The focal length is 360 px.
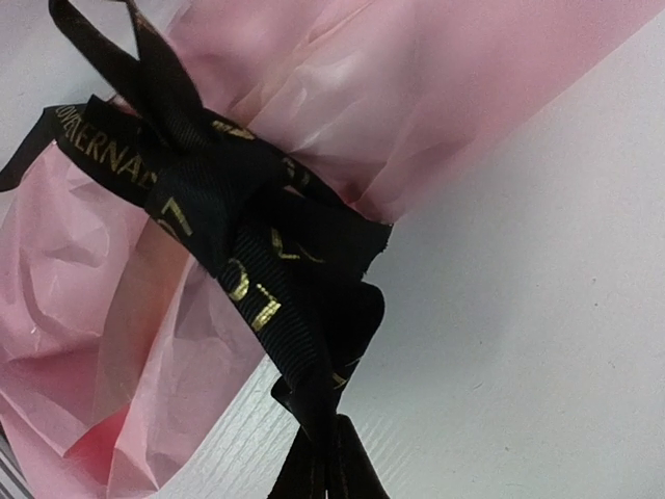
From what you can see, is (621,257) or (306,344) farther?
(621,257)

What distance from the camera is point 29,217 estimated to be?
150 mm

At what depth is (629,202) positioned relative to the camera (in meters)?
0.155

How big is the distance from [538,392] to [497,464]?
4.5cm

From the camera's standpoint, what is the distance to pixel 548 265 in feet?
0.516

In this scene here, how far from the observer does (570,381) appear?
0.153 meters

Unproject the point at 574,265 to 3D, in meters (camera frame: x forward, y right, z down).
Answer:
(0.156, 0.130, 0.008)

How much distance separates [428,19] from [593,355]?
202 millimetres

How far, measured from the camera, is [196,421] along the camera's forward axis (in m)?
0.155

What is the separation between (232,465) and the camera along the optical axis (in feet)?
0.528

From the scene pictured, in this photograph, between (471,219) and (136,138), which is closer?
(136,138)

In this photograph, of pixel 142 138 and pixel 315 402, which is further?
pixel 142 138

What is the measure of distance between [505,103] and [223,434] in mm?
221

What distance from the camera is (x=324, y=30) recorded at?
0.523ft

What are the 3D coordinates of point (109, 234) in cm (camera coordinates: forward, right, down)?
(14.5, -9.9, -0.7)

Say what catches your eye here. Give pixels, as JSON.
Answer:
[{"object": "narrow black woven ribbon", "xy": [240, 239]}]

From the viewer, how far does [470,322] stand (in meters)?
0.158

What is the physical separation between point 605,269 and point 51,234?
0.971ft
